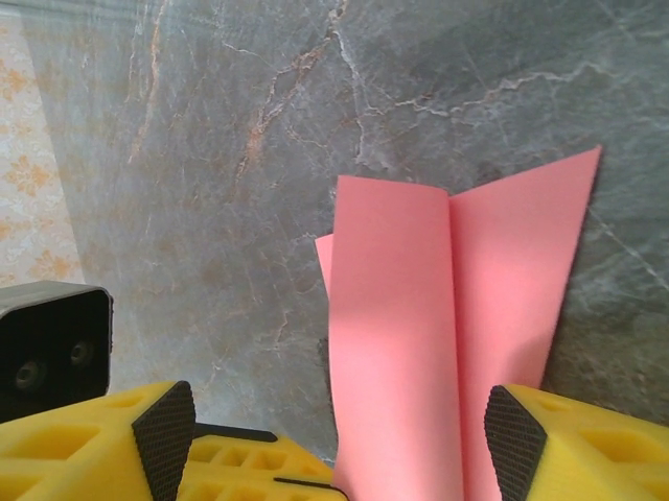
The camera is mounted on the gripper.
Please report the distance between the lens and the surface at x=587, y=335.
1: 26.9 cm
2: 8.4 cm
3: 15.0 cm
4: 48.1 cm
2
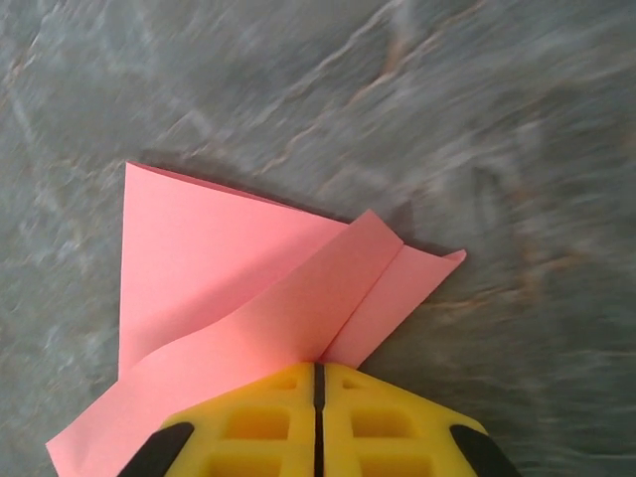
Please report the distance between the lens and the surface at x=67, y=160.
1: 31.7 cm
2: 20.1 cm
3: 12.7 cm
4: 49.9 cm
3
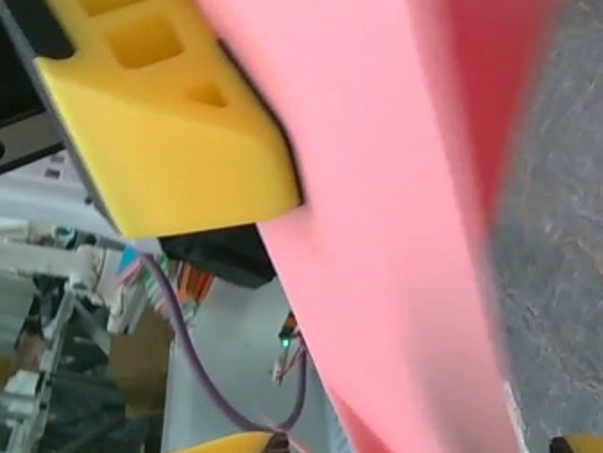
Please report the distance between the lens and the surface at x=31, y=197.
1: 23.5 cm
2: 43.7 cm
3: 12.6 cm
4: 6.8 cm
2
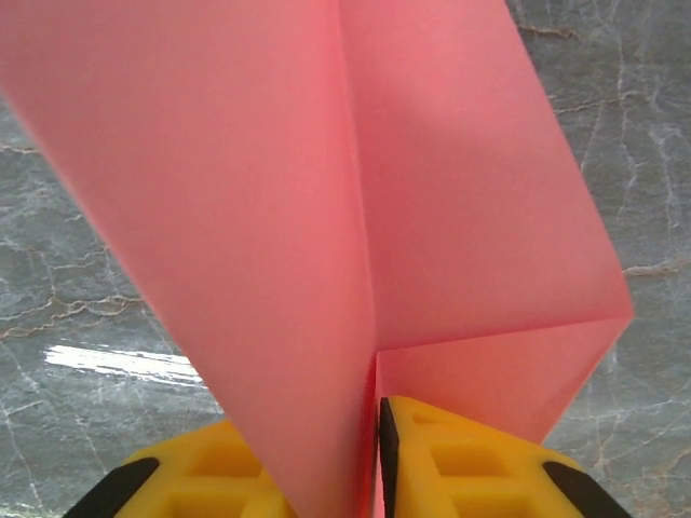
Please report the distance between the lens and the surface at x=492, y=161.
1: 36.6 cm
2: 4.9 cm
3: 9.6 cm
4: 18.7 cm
3
